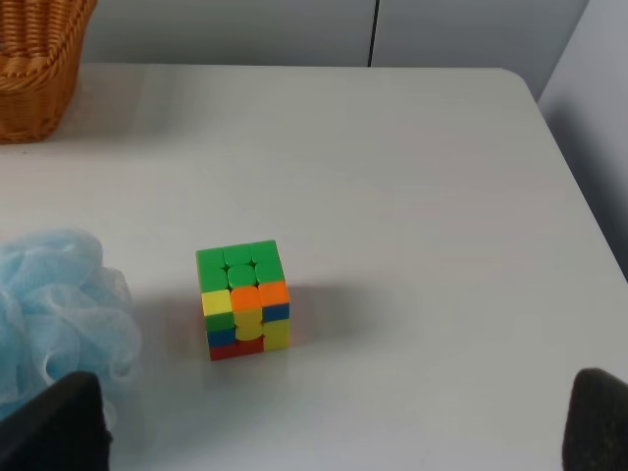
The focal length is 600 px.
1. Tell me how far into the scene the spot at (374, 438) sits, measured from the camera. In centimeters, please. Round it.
39
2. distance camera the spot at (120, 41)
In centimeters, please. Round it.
71
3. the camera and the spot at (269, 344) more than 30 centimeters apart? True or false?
true
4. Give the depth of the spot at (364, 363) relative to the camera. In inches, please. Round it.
17
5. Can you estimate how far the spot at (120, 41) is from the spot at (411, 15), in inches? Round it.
14
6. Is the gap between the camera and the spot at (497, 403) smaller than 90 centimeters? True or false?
true
